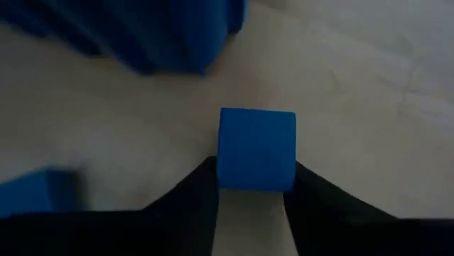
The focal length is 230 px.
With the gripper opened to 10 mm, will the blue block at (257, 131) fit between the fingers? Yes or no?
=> no
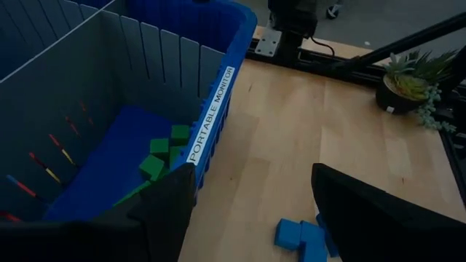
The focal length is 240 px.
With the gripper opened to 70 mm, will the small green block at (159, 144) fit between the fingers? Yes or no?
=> yes
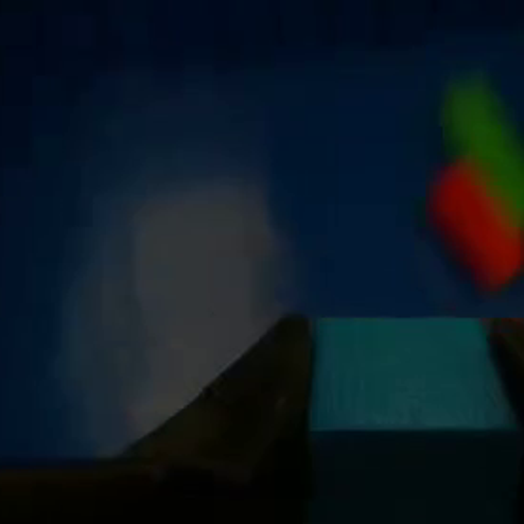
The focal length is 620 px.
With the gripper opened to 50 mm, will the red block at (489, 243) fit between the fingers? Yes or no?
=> yes
